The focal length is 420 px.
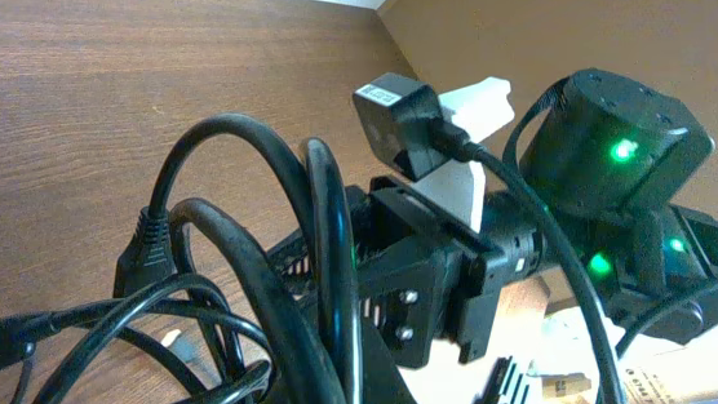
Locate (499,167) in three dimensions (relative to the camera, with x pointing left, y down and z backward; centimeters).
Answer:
(-6.2, -1.6, -18.7)

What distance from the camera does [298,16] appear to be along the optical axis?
74.6 cm

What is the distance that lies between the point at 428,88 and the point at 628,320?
0.177 meters

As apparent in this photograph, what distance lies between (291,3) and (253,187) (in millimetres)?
428

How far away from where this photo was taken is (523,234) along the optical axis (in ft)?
0.754

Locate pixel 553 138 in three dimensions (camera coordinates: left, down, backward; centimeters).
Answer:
(-10.0, -3.3, -21.7)

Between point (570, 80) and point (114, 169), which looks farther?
point (114, 169)

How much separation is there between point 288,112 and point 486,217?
0.437 meters

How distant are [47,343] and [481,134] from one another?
0.326 metres

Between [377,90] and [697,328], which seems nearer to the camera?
[377,90]

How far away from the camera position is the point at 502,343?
0.744m

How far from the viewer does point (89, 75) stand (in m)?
0.409

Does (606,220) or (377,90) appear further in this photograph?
(606,220)

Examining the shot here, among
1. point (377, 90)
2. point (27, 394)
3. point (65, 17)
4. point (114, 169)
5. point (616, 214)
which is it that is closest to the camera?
point (377, 90)

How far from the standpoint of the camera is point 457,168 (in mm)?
193

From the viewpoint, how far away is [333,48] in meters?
0.788

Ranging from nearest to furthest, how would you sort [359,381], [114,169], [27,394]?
1. [359,381]
2. [27,394]
3. [114,169]

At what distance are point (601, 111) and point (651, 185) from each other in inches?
2.10

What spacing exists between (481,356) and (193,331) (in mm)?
268

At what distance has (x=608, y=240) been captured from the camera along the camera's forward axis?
0.793 feet

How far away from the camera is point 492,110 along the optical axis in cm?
18.7

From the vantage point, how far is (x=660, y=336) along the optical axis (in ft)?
0.803

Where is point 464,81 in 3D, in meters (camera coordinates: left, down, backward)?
(-0.240, -0.275, -0.955)
